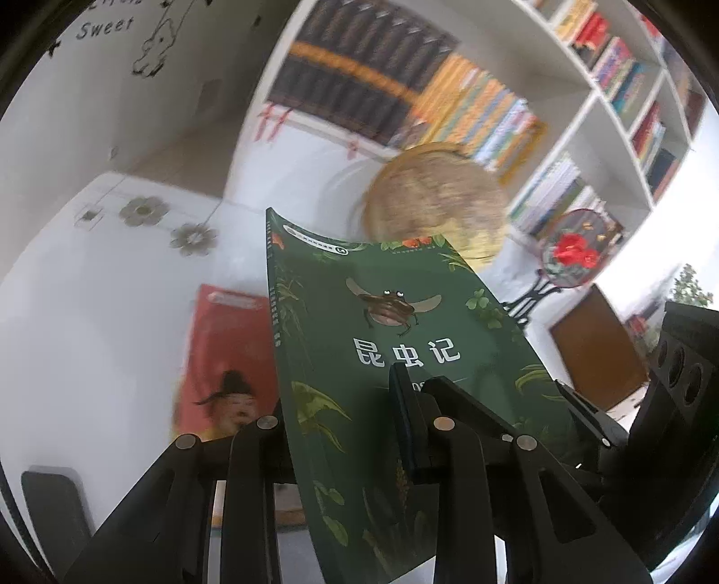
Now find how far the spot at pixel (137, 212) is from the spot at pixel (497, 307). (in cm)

Best guess: 48.9 cm.

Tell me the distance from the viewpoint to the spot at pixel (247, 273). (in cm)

Maybe 35.7 cm.

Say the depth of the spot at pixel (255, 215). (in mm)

Maybe 446 mm.

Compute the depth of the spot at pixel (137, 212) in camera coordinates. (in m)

Depth: 0.318 m.

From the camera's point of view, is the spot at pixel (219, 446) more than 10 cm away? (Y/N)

N

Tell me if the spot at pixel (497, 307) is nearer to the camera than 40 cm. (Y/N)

Y

